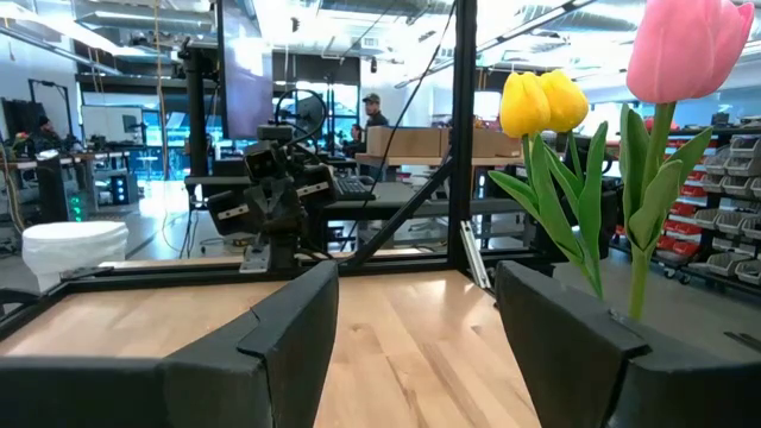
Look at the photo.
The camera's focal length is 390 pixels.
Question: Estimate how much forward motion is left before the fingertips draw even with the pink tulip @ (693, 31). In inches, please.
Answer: 2.9 in

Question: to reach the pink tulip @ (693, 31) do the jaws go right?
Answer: yes

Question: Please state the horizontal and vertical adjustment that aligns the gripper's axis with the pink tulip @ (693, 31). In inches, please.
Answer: right by 4.5 in; up by 2.9 in

